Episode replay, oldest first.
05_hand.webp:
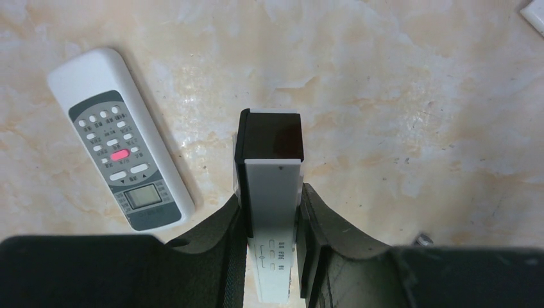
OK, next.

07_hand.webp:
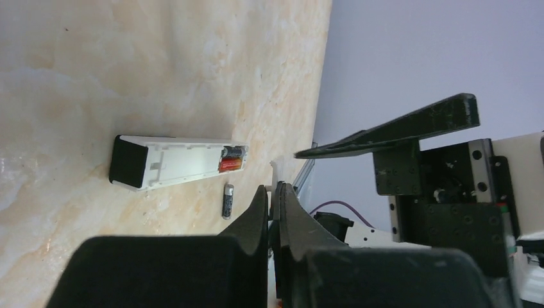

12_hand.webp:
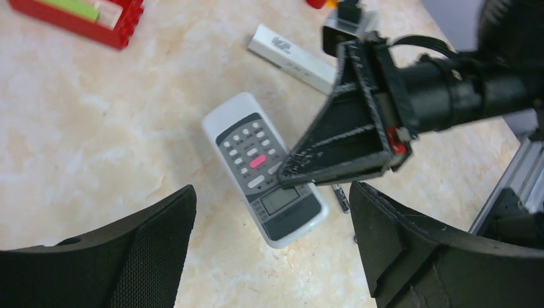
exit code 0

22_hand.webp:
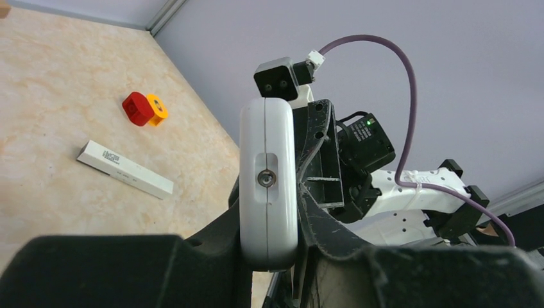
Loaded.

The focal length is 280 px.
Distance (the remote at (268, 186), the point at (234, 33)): 822 mm
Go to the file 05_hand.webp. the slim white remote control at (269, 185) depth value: 99 mm
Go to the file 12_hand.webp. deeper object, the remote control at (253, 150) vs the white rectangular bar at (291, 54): the white rectangular bar
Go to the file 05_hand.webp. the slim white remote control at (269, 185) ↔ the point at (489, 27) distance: 157 mm
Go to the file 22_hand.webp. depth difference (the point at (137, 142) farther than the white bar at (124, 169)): 90 mm
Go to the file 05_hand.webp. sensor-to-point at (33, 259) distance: 32 mm
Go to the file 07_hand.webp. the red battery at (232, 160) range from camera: 264 mm
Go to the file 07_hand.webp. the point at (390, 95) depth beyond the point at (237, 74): 429 mm
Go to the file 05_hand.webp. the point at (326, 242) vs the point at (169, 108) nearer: the point at (326, 242)
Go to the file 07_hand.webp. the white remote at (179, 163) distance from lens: 183 mm
